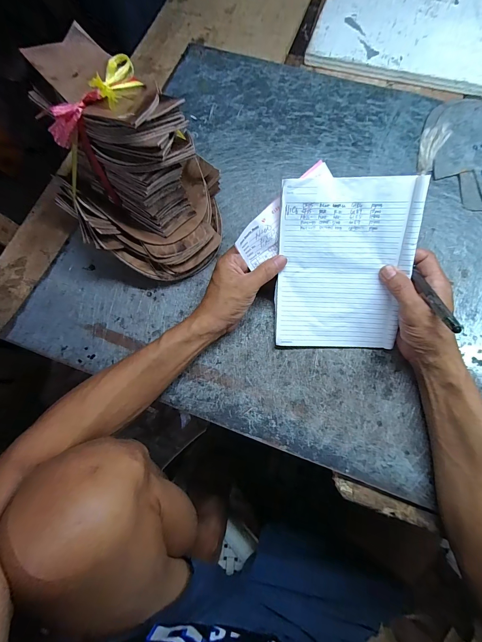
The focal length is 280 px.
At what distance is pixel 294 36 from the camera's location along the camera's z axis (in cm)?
55.8

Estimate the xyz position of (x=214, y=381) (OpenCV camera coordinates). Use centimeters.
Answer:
(-3.4, 7.7, 36.1)

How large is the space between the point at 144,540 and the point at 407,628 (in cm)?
127.3

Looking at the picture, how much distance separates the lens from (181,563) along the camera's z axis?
0.319m

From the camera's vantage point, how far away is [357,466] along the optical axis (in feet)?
1.058

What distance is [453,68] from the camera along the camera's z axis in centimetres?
49.3

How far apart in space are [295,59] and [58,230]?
579 mm

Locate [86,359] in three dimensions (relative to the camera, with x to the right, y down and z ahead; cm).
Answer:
(-20.2, 5.1, 37.2)

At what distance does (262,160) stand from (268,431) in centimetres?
41.2

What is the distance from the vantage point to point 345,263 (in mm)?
341

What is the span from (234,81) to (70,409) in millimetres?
593

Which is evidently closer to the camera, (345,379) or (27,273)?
(345,379)

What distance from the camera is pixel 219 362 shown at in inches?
14.51

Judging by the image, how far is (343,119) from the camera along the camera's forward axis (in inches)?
19.14

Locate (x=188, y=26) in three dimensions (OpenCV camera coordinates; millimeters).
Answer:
(-103, -577, 558)

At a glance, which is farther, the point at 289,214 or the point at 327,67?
the point at 327,67

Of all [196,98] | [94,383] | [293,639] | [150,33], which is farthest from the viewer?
[150,33]

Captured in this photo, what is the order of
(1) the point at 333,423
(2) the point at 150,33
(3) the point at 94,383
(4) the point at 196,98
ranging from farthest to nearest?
1. (2) the point at 150,33
2. (4) the point at 196,98
3. (1) the point at 333,423
4. (3) the point at 94,383

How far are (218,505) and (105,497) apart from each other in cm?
40.1

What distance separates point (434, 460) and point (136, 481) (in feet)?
1.008

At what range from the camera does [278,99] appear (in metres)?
0.501

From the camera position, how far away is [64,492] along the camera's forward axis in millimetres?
215
